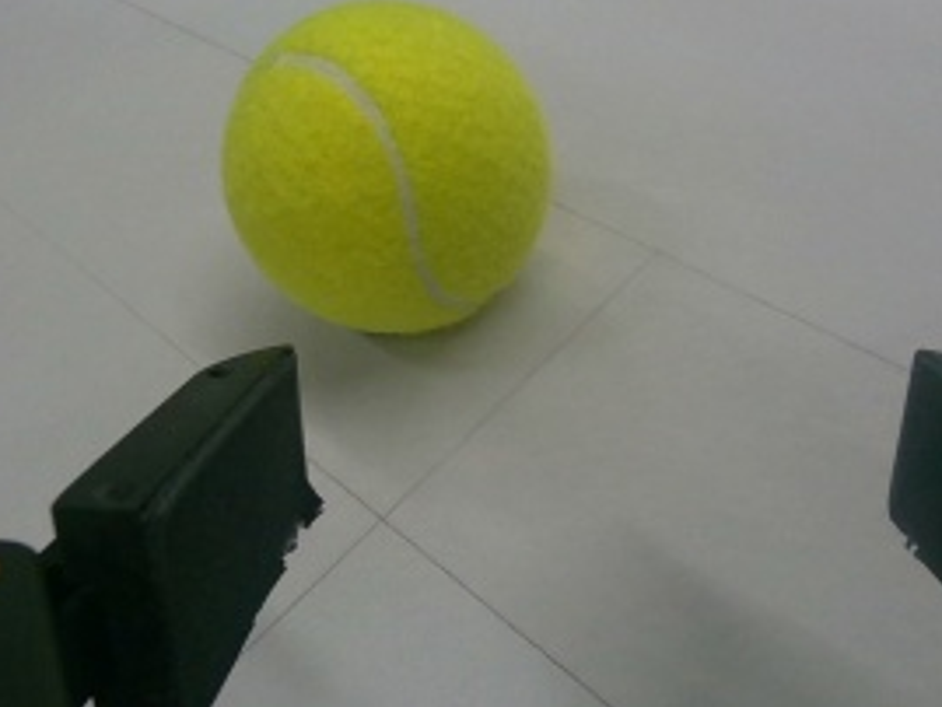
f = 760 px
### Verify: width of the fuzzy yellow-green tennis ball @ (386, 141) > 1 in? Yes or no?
Yes.

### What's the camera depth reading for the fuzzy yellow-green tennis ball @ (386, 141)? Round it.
About 5 in.

